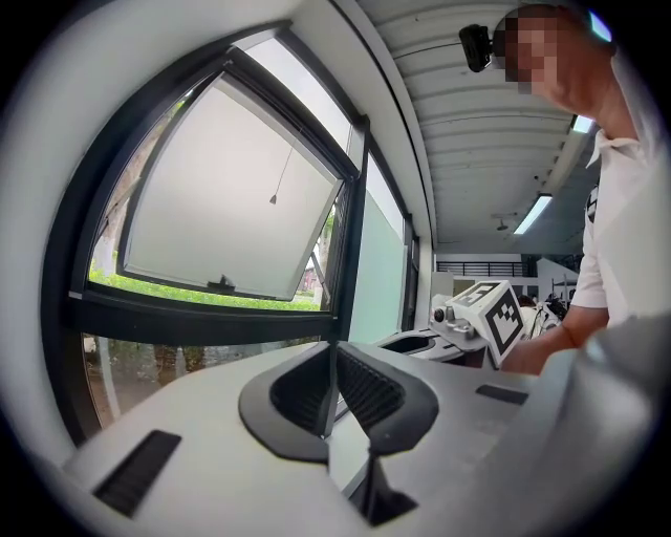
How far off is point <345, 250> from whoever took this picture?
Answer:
76.8 cm
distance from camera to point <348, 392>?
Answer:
8.4 cm
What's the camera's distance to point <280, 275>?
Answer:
83.1 cm
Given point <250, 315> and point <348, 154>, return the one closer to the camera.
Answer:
Point <250, 315>
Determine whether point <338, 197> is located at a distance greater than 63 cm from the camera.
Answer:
Yep
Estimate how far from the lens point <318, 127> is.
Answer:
55.2 cm
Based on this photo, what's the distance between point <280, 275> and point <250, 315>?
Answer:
45.6 cm
